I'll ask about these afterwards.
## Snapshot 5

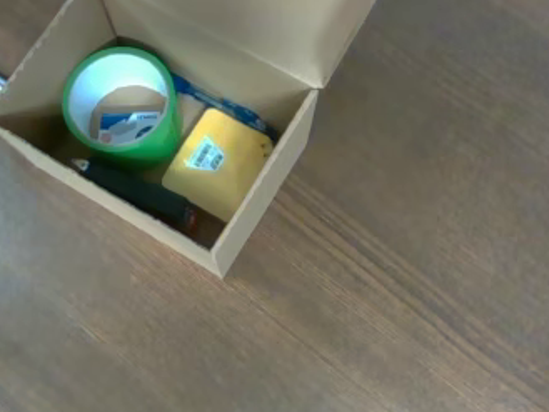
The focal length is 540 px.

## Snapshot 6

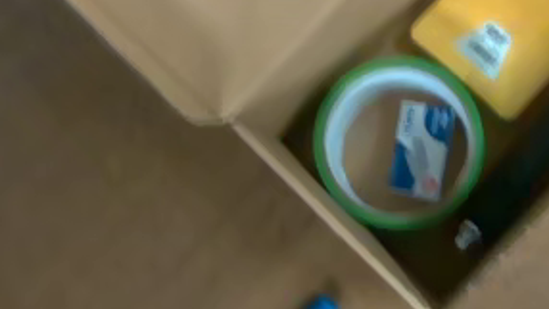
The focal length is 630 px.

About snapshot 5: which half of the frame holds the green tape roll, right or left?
Left.
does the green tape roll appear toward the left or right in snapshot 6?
Right.
